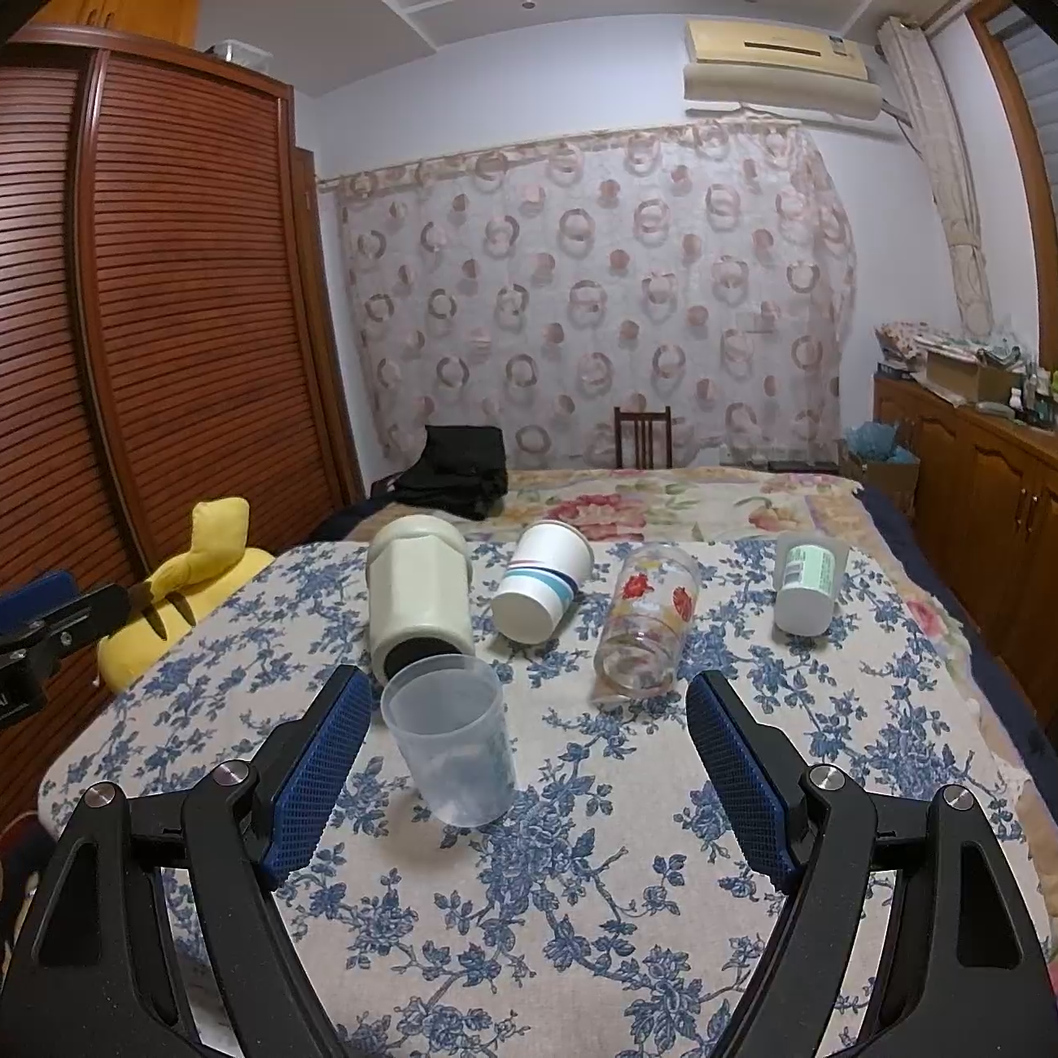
Scanning the image left to right, which of the small green-labelled cup seen at [802, 584] or the cream mug seen at [417, 598] would the arm reach last?
Answer:
the small green-labelled cup
If the small green-labelled cup seen at [802, 584] and the striped paper cup seen at [544, 592] traded places, would the small green-labelled cup seen at [802, 584] end up to the right or left of the striped paper cup seen at [544, 592]?
Answer:
left
